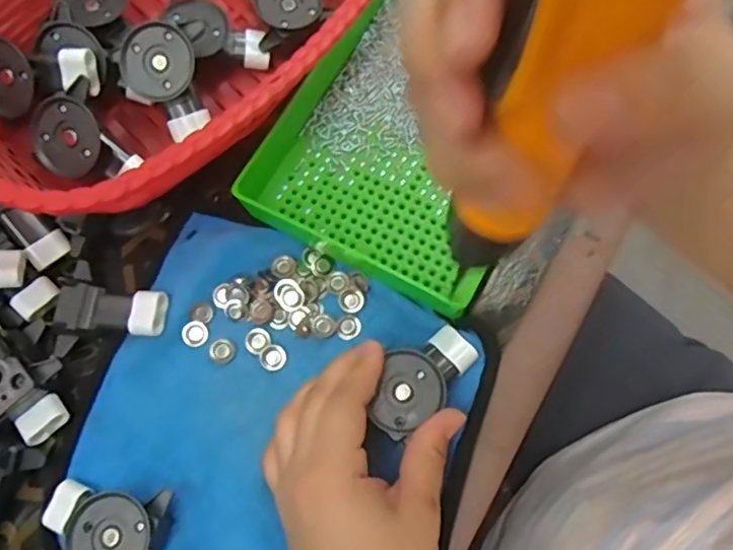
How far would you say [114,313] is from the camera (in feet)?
1.14

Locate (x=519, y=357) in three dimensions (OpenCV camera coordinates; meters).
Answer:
(0.083, 0.045, 0.329)

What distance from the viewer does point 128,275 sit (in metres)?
0.37

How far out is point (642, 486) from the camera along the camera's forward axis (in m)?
0.33

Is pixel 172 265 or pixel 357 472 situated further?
pixel 172 265

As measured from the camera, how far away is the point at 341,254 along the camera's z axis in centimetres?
35.3

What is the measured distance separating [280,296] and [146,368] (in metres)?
0.09

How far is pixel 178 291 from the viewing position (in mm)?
355

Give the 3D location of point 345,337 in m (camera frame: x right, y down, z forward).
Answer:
(-0.012, 0.035, 0.341)

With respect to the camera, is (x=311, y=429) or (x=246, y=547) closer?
(x=311, y=429)

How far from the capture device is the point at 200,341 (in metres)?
0.35

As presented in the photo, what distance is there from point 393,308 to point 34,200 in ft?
0.62

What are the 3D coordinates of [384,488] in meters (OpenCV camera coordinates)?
(0.008, 0.096, 0.271)

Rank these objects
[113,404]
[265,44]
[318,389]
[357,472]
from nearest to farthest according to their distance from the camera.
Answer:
[357,472] → [318,389] → [113,404] → [265,44]

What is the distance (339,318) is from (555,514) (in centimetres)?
16.8

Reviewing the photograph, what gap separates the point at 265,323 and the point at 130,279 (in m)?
0.09

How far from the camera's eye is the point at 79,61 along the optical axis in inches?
13.13

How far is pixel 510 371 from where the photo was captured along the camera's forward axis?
326 millimetres

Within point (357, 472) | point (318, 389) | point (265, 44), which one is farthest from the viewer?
point (265, 44)

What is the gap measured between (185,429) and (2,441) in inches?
3.73

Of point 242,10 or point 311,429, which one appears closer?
point 311,429

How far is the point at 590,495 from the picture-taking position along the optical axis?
339 mm

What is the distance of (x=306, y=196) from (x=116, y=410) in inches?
6.48
